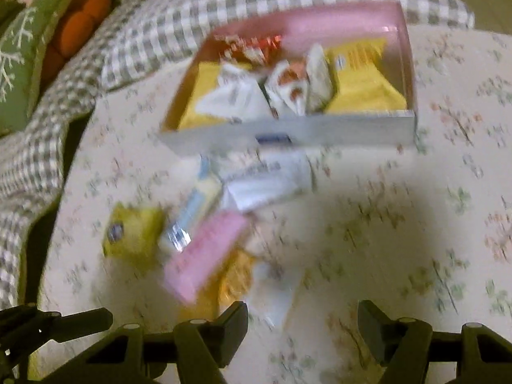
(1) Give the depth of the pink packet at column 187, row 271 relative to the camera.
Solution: 225 mm
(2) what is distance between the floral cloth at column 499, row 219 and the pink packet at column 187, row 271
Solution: 253 mm
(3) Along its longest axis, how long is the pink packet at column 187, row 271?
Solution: 84 mm
